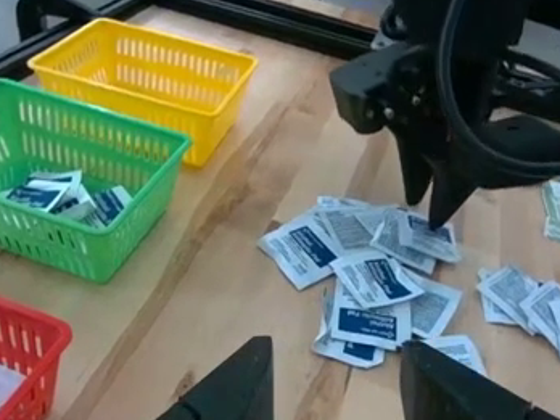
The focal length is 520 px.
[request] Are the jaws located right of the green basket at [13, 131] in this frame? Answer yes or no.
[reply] Yes
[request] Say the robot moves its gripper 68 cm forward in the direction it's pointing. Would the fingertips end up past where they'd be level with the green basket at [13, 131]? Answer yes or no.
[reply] Yes
